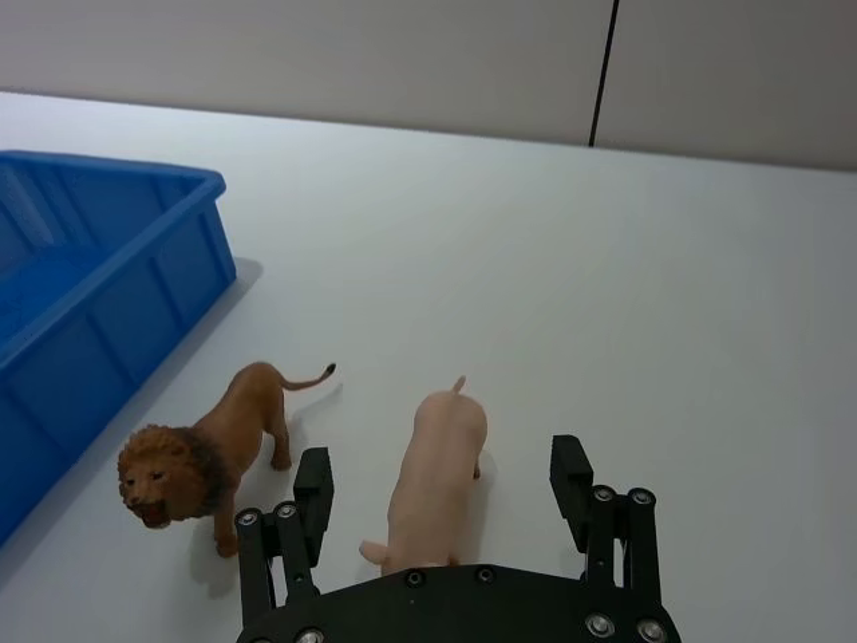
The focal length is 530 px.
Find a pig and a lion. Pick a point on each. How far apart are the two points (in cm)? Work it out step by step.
Pig: pixel (435, 484), depth ≈ 19.3 cm
Lion: pixel (216, 449), depth ≈ 18.8 cm
Difference in the image plane ≈ 8.0 cm
Depth difference = 19.3 - 18.8 = 0.5 cm
Total distance = √(difference in the image plane² + depth difference²) = √(8.0² + 0.5²) = 8.0 cm
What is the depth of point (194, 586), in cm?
20.5
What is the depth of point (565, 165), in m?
0.47
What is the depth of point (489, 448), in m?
0.25
